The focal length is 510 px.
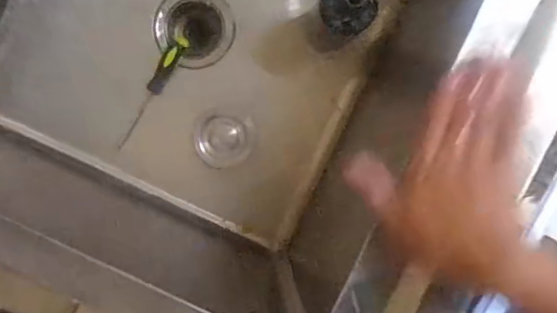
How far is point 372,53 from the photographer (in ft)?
2.454

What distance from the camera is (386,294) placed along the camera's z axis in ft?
1.440

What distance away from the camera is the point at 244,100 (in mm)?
721

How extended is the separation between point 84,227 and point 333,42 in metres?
0.470

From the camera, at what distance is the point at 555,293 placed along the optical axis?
0.340 meters

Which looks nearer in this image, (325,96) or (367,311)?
(367,311)

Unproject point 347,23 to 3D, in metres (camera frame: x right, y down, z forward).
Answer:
(0.098, -0.192, 0.736)

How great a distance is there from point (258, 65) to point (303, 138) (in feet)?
0.406

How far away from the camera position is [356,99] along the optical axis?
0.751 metres

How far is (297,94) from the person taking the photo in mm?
735

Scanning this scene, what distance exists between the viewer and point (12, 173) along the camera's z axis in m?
0.749

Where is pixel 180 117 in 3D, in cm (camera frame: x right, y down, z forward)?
(-14.0, -5.6, 71.4)

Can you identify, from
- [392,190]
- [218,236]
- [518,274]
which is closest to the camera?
[518,274]

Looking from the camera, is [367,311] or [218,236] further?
[218,236]

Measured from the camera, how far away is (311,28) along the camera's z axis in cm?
73.6

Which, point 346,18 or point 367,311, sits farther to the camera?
point 346,18

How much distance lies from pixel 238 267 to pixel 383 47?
379mm

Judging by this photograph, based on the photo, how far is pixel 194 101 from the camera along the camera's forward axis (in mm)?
715

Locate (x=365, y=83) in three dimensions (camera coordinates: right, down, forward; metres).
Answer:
(0.124, -0.107, 0.751)

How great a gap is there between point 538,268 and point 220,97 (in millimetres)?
474

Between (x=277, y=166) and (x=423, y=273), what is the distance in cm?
32.6

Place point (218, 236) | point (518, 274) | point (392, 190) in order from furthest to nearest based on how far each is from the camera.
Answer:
point (218, 236)
point (392, 190)
point (518, 274)

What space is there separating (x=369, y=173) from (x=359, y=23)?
377 millimetres
